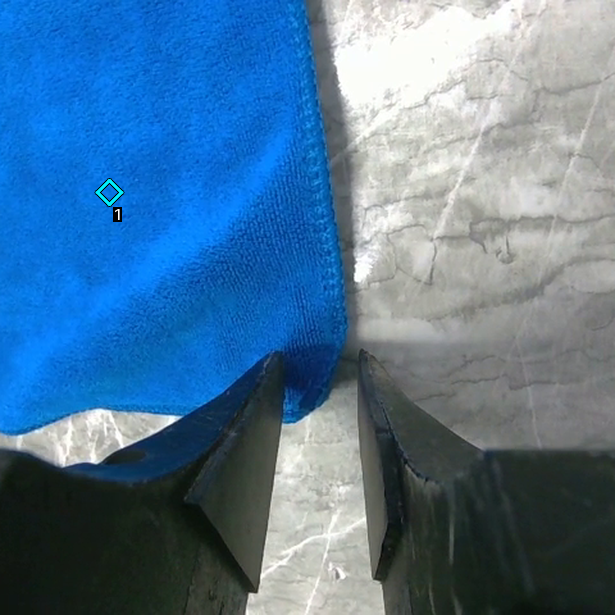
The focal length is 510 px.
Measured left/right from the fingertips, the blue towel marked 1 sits 69 mm to the left.
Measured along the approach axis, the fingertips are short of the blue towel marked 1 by 50 mm.
